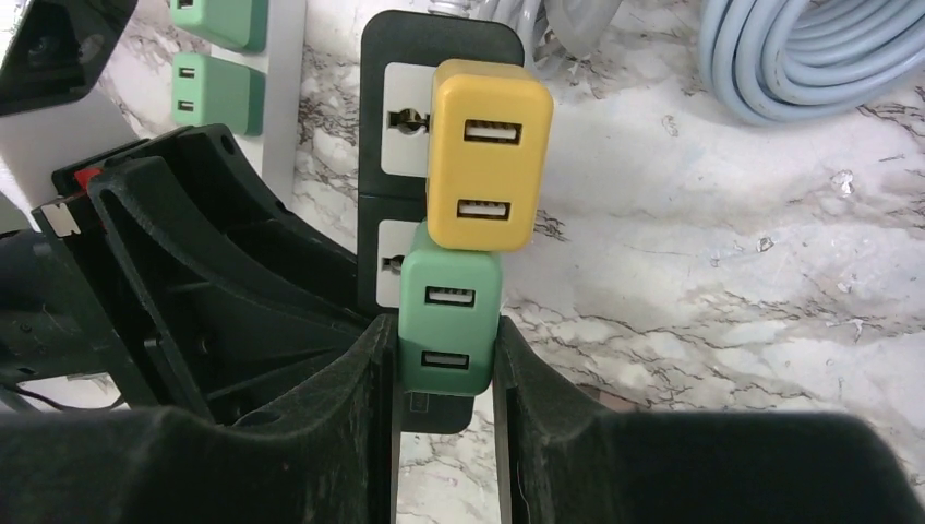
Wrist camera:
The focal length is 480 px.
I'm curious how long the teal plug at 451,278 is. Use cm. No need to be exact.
About 4 centimetres
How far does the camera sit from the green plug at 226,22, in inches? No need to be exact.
About 11 inches
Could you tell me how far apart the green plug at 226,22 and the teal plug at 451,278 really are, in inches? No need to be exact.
About 10 inches
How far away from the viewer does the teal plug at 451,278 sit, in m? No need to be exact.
About 0.12 metres
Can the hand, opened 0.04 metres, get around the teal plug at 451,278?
Yep
